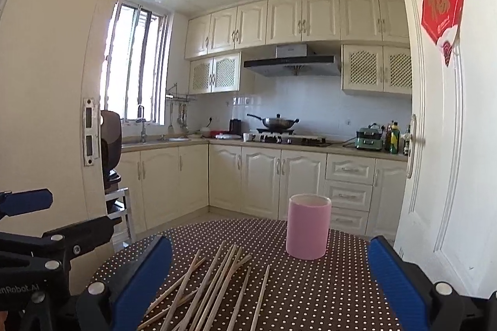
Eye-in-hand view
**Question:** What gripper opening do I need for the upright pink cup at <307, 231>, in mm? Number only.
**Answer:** 78

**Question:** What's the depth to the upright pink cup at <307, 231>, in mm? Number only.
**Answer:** 413

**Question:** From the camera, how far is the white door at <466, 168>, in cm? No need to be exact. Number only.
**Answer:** 40

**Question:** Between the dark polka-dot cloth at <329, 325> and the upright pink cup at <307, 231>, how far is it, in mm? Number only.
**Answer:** 182

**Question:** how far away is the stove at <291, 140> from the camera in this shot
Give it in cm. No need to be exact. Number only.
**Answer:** 217

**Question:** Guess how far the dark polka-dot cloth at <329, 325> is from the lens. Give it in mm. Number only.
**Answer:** 253

